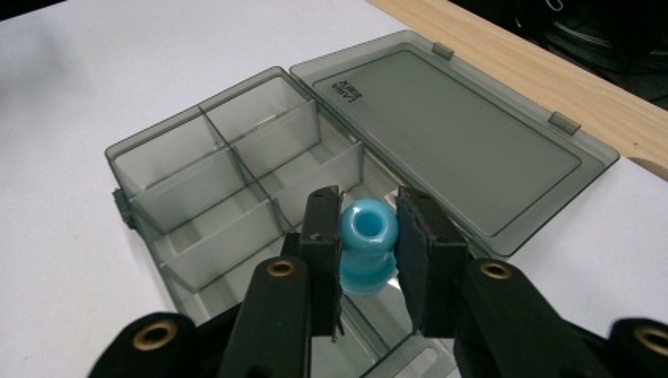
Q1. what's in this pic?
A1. A black gripper is holding a small shiny light blue piece with a hole in its end, above an open, see-through grey plastic box with dividers on a white surface.

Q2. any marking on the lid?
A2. Yes, there's some small dark lettering near one corner of the lid.

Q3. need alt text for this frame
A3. Gripper holding a small blue part over an open compartment box.

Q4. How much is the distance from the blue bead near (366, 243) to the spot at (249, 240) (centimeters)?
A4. It comes to 12.5 cm.

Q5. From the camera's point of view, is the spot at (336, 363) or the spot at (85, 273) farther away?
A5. The spot at (85, 273) is the farther one.

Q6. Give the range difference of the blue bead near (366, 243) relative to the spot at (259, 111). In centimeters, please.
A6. Something like -16.5 cm.

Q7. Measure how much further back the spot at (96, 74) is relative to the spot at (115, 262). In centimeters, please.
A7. I'd say 11.3 cm.

